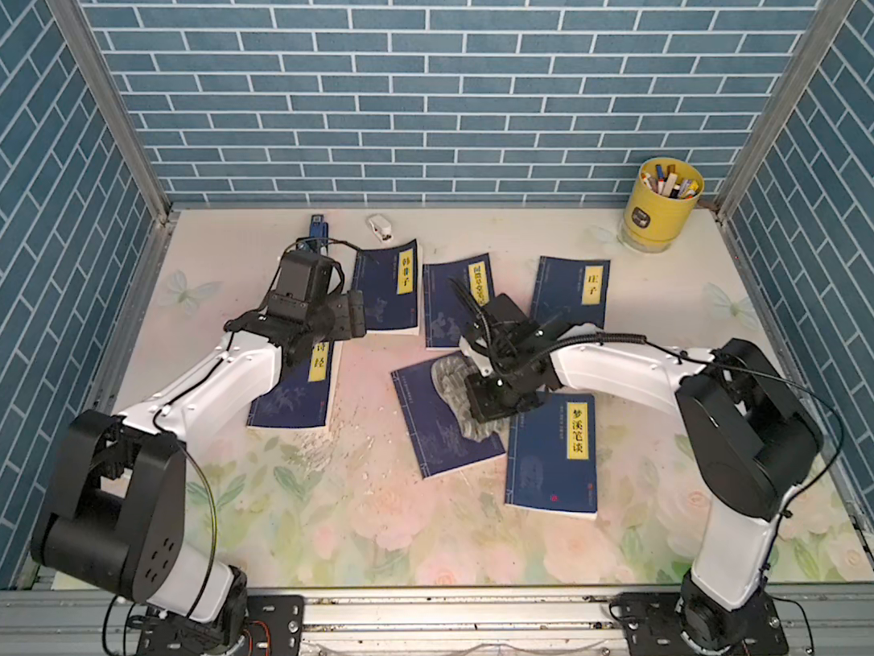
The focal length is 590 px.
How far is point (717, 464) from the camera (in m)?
0.504
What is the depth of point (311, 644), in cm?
74.3
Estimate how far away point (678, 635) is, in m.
0.746
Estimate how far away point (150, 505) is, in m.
0.434
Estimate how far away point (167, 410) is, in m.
0.488
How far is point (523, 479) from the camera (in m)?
0.866
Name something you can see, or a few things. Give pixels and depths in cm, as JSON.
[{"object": "yellow pen holder cup", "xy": [658, 212], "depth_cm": 108.7}]
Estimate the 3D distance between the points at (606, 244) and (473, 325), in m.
0.503
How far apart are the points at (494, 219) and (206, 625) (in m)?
0.841
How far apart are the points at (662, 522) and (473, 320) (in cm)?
40.4
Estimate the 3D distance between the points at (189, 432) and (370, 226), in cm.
72.8
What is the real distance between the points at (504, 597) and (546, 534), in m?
0.100
